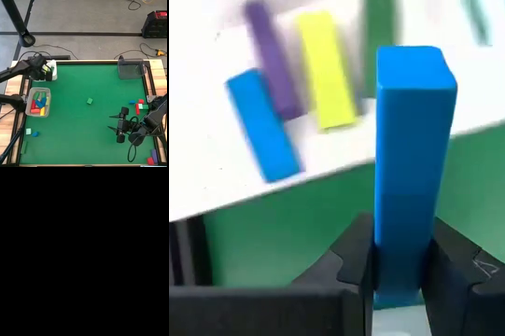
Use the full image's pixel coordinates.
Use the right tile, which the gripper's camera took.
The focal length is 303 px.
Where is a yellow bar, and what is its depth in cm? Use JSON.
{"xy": [326, 69], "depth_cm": 20.7}
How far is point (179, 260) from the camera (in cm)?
21.2
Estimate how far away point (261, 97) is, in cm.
20.7
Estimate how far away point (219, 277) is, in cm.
21.5
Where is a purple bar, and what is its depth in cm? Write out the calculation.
Position in the image: (274, 60)
Edge pixels: (260, 63), (286, 55)
Span in pixels = √((286 − 260)² + (63 − 55)²) = 27 px
Physical span ≈ 1.9 cm
Depth = focal length × physical span / span in pixels = 303 × 1.9 / 27 = 21.3 cm
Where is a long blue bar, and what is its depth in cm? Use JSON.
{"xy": [415, 150], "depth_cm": 6.1}
